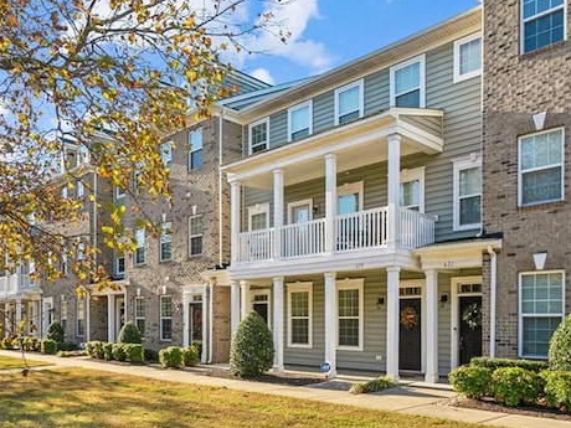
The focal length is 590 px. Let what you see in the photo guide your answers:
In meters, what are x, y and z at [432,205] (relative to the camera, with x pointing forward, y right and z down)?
(15.56, 3.80, -0.23)

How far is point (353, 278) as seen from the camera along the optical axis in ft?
58.5

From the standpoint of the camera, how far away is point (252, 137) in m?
21.3

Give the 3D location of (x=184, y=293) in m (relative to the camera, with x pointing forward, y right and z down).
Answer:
(22.19, -3.80, 2.98)

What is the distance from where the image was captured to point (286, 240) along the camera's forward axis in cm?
1669

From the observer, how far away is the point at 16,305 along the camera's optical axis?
37383 millimetres

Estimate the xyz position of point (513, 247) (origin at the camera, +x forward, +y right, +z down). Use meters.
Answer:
(12.55, 4.72, 0.69)

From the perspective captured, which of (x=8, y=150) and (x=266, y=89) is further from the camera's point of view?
(x=266, y=89)

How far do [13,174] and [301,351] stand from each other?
45.6 ft

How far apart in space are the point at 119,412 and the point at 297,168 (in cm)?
891

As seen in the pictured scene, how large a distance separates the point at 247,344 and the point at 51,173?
28.9 feet

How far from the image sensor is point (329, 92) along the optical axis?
719 inches

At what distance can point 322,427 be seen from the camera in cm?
927

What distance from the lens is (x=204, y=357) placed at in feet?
67.8

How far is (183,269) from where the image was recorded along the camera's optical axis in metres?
22.4

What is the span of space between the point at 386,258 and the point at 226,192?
882 cm

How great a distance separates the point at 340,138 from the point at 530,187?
15.2 ft

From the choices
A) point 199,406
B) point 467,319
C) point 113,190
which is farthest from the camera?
point 113,190

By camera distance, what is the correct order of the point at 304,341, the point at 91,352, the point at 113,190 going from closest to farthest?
1. the point at 304,341
2. the point at 91,352
3. the point at 113,190

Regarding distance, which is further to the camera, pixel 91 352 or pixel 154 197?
pixel 91 352

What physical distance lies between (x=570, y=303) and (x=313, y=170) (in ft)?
27.1

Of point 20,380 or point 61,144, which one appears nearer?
point 61,144

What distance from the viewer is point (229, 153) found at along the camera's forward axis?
2124cm
